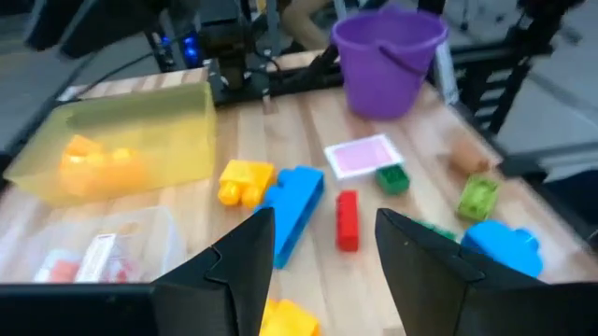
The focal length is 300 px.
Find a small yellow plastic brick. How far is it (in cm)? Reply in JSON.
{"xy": [290, 322], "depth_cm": 25.7}
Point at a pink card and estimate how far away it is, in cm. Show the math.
Pixel: (356, 157)
Opposite edges: (331, 164), (395, 148)
Span in pixels = √((395 − 331)² + (164 − 148)²) = 66 px
Actual span ≈ 9.3 cm
Distance from the camera = focal length × actual span / span in pixels = 300 × 9.3 / 66 = 42.3 cm
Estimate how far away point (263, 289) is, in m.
0.086
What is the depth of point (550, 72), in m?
2.196
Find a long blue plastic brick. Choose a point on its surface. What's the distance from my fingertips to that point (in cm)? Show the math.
Where the fingertips would meet: pixel (328, 223), depth ≈ 11.0 cm
Long blue plastic brick: pixel (293, 196), depth ≈ 36.1 cm
Forward = object depth − fingertip depth = 36.1 − 11.0 = 25.1 cm
Right of the fingertips ≈ -1.8 cm
Down from the fingertips ≈ 1.1 cm
Total distance = √(forward² + right² + down²) = √(25.1² + (-1.8)² + 1.1²) = 25.2 cm
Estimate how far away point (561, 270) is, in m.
0.300
